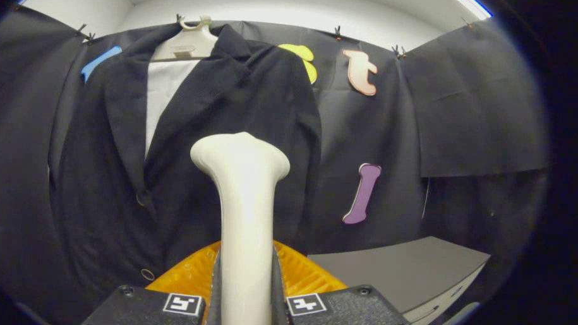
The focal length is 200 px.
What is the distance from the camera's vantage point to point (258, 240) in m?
0.109

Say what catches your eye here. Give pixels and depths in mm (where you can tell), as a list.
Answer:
- pale hanger (189, 42)
- garment steamer (245, 228): 112 mm
- grey tabletop (409, 275)
- dark jacket (173, 175): 204 mm

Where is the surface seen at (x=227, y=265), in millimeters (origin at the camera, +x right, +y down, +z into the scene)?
(-31, 67, 96)

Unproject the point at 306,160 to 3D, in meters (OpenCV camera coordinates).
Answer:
(0.023, -0.003, 0.262)

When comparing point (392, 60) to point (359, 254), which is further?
point (392, 60)

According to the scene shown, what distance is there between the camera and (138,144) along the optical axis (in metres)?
0.198

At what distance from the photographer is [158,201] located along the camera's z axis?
196 mm

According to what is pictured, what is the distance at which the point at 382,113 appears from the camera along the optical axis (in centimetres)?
86.1

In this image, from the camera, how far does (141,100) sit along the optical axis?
21.4 cm

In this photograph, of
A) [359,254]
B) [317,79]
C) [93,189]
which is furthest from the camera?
[317,79]

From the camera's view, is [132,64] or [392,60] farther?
[392,60]

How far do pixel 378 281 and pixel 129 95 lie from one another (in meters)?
0.634

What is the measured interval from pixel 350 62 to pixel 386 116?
33.1cm

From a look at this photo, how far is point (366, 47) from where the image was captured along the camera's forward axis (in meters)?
0.860

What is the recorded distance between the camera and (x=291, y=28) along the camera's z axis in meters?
0.776

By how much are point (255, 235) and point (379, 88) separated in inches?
39.34

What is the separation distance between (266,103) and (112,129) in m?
0.210

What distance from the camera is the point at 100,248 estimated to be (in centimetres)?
15.8
